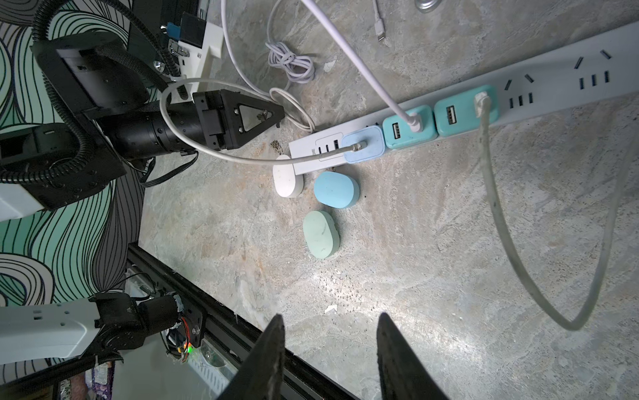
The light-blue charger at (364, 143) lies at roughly 8 in from the camera.
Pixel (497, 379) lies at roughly 8 in from the camera.
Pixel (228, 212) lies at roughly 17 in from the camera.
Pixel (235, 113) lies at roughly 11 in from the camera.
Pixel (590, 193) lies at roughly 7 in from the camera.
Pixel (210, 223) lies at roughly 18 in from the camera.
